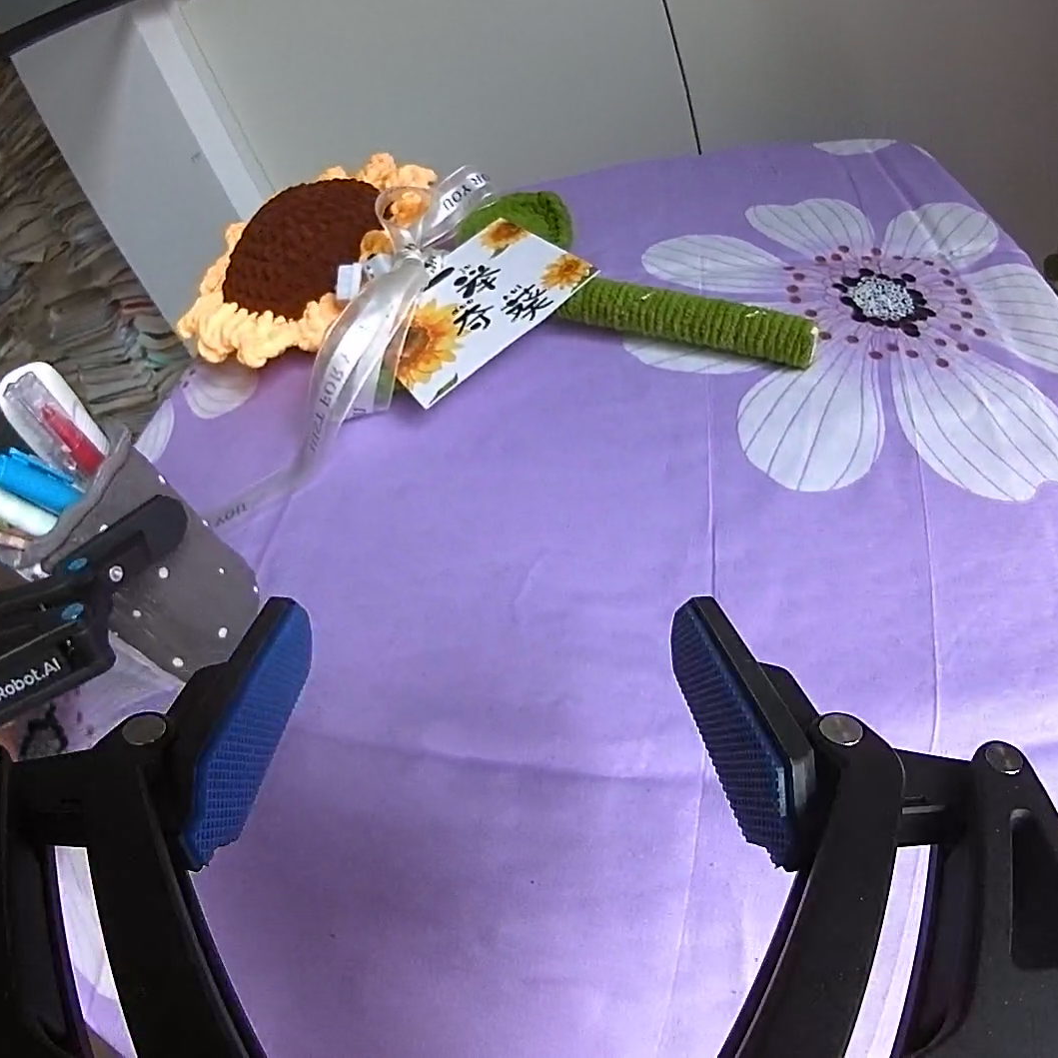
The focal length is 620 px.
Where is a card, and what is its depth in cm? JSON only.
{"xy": [506, 280], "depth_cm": 31.3}
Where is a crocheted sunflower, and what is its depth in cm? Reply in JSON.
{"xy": [267, 298], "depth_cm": 36.7}
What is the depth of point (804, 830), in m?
0.059
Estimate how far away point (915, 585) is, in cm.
16.2
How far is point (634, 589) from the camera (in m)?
0.202
